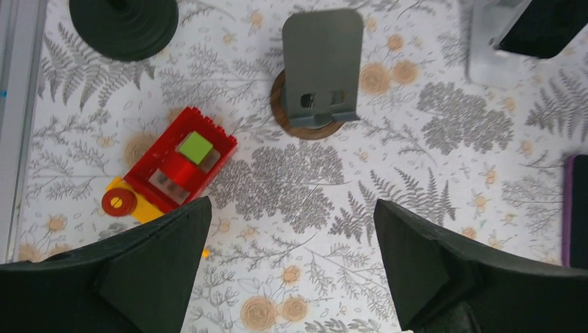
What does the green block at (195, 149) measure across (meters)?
0.026 meters.
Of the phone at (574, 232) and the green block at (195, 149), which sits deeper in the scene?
The phone.
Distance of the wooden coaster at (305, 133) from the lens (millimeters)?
344 millimeters.
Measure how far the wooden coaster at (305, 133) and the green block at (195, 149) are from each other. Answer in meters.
0.123 meters.
